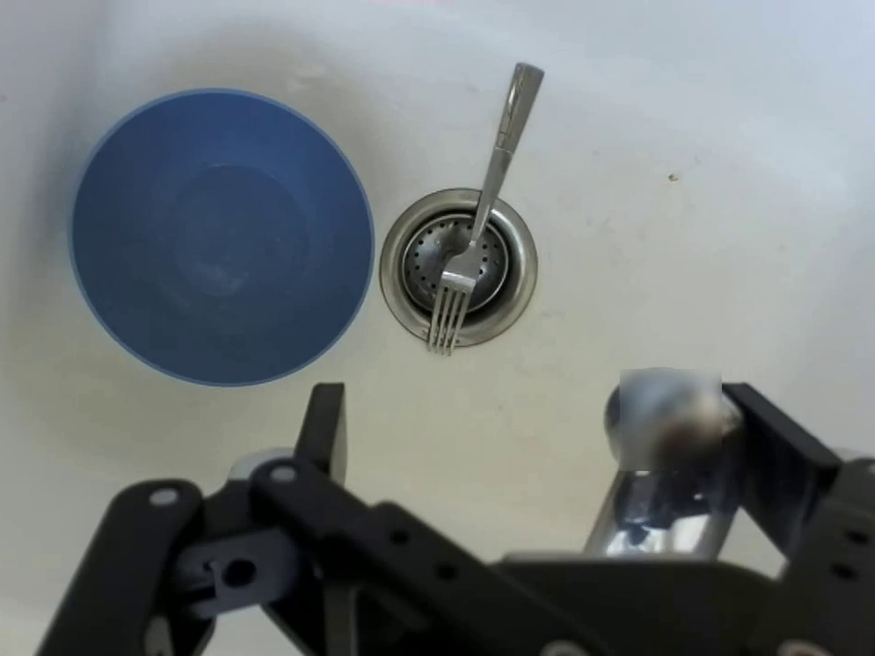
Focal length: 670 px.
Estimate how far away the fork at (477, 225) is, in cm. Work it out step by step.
Real size ~ 20.5 cm
Edge pixels: (434, 351), (533, 66)
Size in pixels = sqrt((533 - 434)**2 + (351 - 66)**2) = 302 px
Depth = focal length * real size / size in pixels = 670 * 20.5 / 302 = 45.5 cm
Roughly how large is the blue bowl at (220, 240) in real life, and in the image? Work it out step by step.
Real size ~ 16.9 cm
Edge pixels: (75, 206), (370, 269)
Size in pixels = sqrt((370 - 75)**2 + (269 - 206)**2) = 302 px
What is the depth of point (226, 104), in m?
0.38
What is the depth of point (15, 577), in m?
0.31
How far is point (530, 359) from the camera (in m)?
0.49
